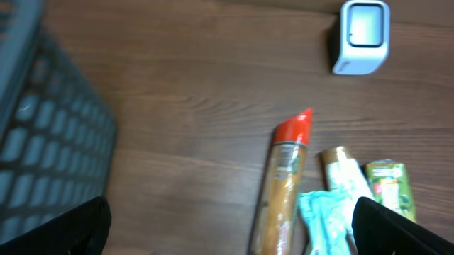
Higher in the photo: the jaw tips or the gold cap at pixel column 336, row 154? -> The gold cap at pixel column 336, row 154.
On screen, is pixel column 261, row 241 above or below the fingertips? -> Below.
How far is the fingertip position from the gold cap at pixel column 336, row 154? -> 356 mm.
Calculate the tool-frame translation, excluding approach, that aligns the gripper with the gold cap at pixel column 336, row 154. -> Right: 187 mm, down: 144 mm.
